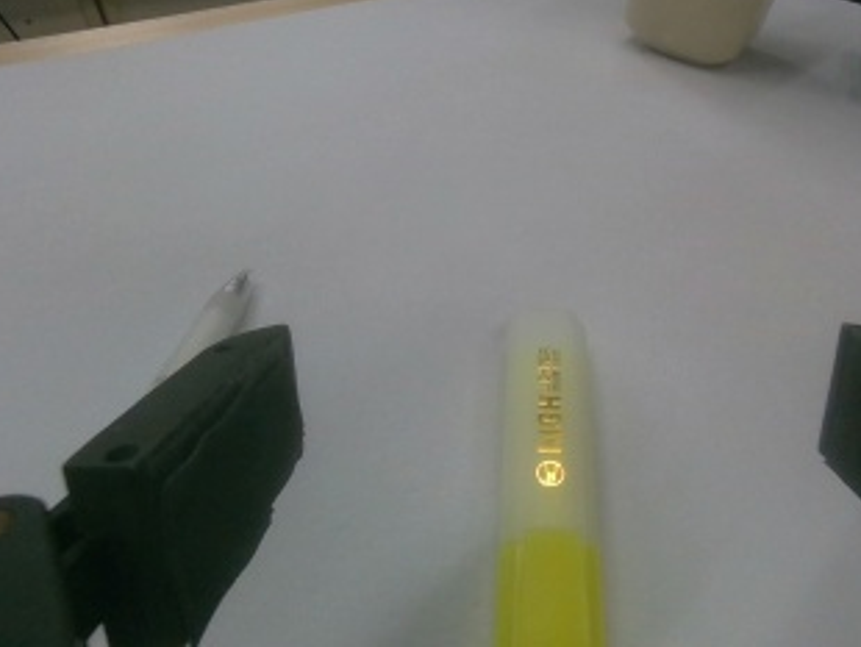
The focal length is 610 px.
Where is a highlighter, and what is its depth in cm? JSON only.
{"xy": [548, 467], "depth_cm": 15.6}
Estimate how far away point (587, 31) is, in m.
0.421
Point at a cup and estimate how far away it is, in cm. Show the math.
Location: (698, 15)
Opposite edges: (629, 23), (762, 23)
Size in pixels = 762 - 629 = 133 px
Actual size ~ 8.5 cm
Depth = focal length * actual size / size in pixels = 610 * 8.5 / 133 = 39.0 cm
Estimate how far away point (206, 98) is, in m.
0.316
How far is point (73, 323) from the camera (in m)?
0.200
